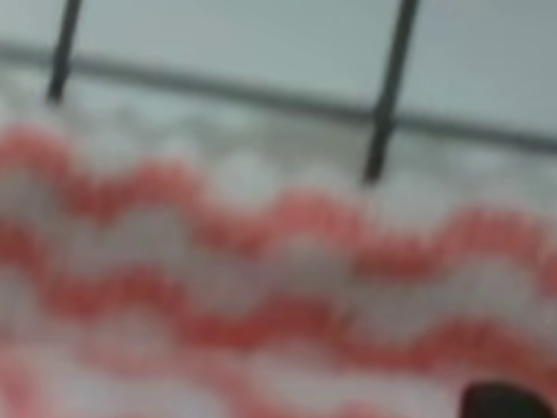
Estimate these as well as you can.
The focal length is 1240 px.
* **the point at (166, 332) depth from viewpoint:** 17.1 cm.
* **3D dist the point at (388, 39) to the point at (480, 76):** 1.4 cm.
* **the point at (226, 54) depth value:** 17.5 cm.
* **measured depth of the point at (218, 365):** 16.9 cm.
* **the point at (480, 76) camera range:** 16.7 cm.
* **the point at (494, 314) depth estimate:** 16.2 cm.
